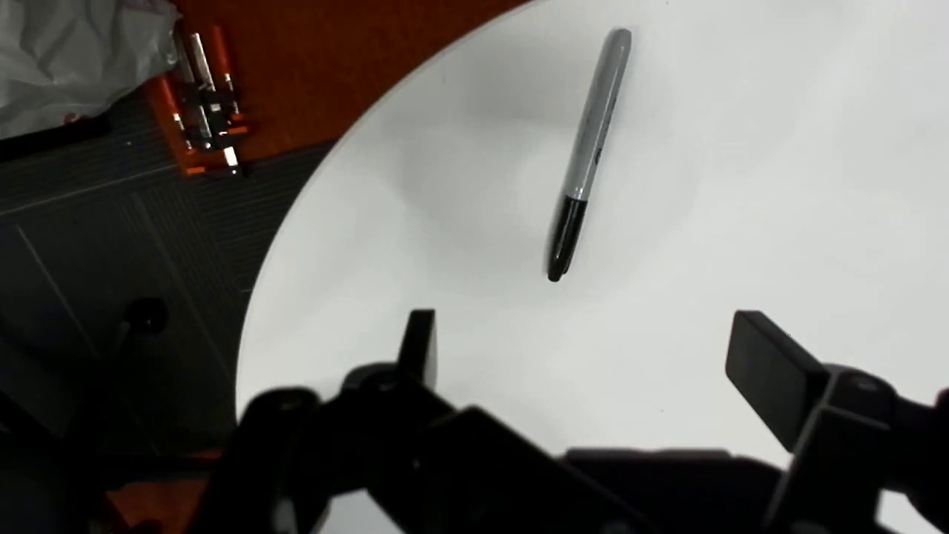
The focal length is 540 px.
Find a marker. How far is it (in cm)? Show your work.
Position in the image: (614, 56)
Endpoints: (551, 280), (621, 29)
Apparent size = √((621 − 551)² + (280 − 29)²) = 261 px
Physical size ≈ 13.4 cm
Distance from the camera = focal length × physical size / apparent size = 540 × 13.4 / 261 = 27.7 cm
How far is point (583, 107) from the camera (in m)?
0.281
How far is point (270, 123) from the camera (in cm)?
96.3
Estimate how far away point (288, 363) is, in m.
0.339
